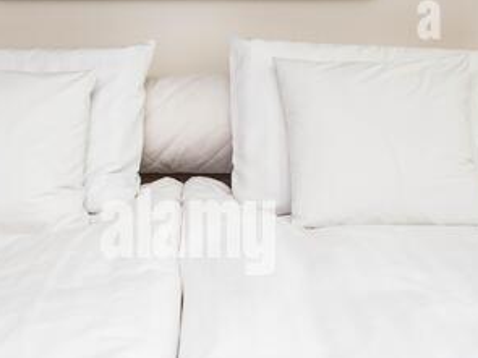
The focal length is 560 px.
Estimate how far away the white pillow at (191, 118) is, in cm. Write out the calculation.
Edges: (188, 75), (188, 173)
Physical span ~ 29.0 cm
Span in the image = 173 - 75 = 98 px
Depth = focal length * physical span / span in the image = 560 * 29.0 / 98 = 165.7 cm
